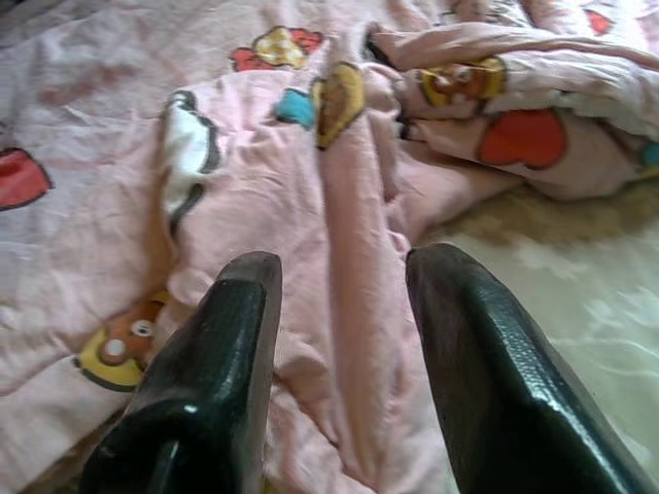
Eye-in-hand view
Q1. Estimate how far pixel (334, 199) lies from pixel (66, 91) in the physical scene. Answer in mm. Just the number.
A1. 305

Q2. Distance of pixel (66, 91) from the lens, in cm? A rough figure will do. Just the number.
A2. 40

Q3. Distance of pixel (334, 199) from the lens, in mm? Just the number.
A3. 297

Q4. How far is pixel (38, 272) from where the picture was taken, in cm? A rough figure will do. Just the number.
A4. 29

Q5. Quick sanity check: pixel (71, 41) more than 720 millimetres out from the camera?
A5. no

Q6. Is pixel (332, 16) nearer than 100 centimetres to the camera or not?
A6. yes

